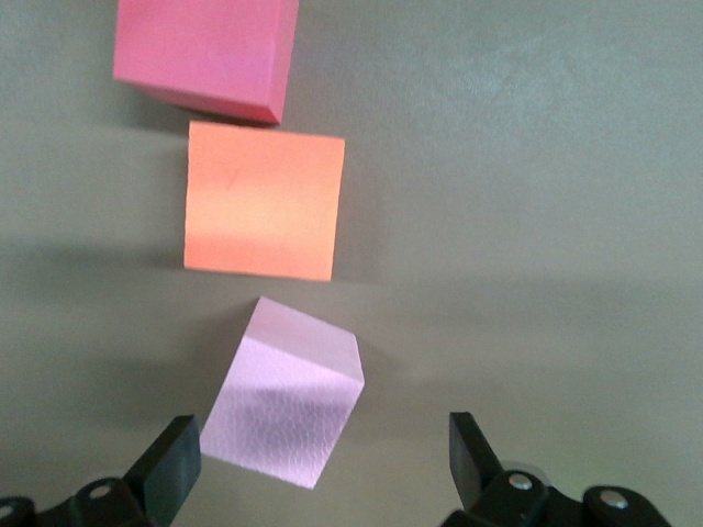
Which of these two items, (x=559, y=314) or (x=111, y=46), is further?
(x=559, y=314)

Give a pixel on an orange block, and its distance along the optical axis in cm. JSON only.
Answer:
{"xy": [263, 201], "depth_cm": 17.5}

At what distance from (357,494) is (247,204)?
8.24 inches

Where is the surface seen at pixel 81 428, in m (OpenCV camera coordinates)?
(-0.163, 0.098, 0.252)

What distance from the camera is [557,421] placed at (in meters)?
0.28

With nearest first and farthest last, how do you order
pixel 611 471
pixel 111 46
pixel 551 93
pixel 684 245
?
1. pixel 111 46
2. pixel 551 93
3. pixel 684 245
4. pixel 611 471

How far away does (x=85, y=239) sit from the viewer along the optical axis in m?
0.23

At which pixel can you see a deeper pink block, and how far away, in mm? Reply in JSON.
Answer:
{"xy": [205, 56], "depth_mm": 160}

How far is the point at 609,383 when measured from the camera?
275 millimetres

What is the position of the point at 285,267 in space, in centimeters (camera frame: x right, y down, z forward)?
(-3.0, 0.1, 18.4)

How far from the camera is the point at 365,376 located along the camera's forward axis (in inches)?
10.23

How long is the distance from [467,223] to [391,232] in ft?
0.14

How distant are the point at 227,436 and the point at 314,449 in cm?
4.0

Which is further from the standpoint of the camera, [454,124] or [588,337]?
[588,337]

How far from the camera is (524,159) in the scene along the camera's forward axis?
0.24 metres

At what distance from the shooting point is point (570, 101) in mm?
234

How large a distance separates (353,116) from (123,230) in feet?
0.46

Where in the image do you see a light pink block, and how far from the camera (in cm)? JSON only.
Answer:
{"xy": [282, 393], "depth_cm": 18.9}

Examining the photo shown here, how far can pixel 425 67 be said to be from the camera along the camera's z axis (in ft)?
0.74

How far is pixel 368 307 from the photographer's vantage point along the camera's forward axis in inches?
9.88
